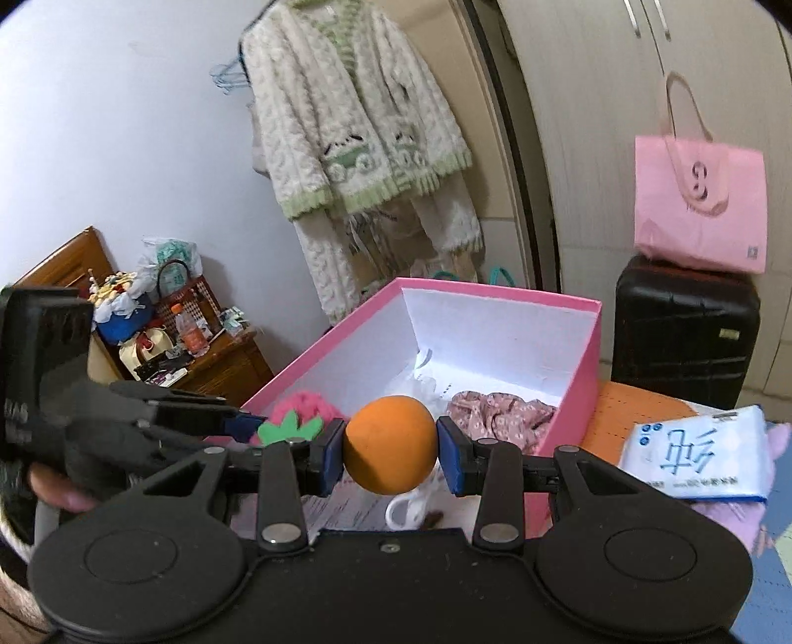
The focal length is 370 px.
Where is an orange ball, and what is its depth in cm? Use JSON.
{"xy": [391, 437], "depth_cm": 12.6}
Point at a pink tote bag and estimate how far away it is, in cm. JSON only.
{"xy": [686, 215], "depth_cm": 53.0}
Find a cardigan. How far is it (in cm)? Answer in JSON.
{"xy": [359, 126], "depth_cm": 79.2}
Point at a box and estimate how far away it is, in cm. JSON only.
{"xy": [482, 338], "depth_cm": 34.0}
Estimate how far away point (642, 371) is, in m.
0.702
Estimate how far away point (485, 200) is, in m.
1.109
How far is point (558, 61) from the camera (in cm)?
59.8
